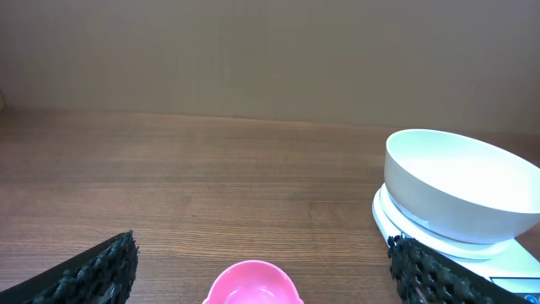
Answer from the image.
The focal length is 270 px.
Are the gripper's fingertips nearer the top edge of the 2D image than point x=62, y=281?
Yes.
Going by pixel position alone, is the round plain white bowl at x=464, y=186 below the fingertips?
No.
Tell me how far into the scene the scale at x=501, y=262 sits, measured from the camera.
About 11.2 inches.
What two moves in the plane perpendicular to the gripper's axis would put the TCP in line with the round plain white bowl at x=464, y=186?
Right: 10.1 inches; down: 4.9 inches.
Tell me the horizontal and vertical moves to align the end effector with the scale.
Right: 9.6 inches; down: 6.1 inches.
